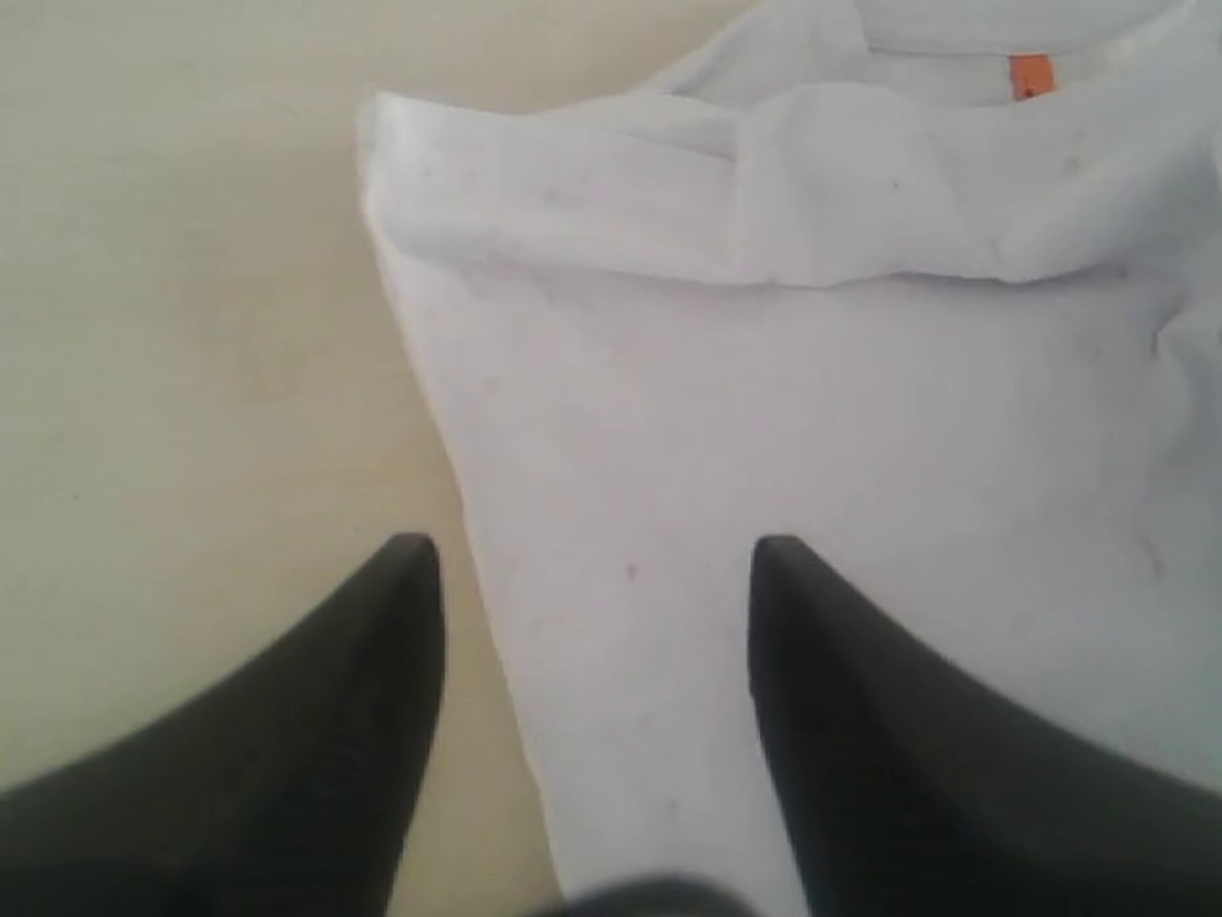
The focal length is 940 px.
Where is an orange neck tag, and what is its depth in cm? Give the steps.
Position in the image: (1030, 79)
Edge pixels: (1009, 77), (1056, 77)
Size in pixels = 1056 - 1009 = 47 px
Actual size ≈ 1.7 cm
Distance = focal length × actual size / size in pixels = 940 × 1.7 / 47 = 34.0 cm
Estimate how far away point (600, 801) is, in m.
0.265
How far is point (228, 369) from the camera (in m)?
0.283
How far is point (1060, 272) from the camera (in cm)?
31.4
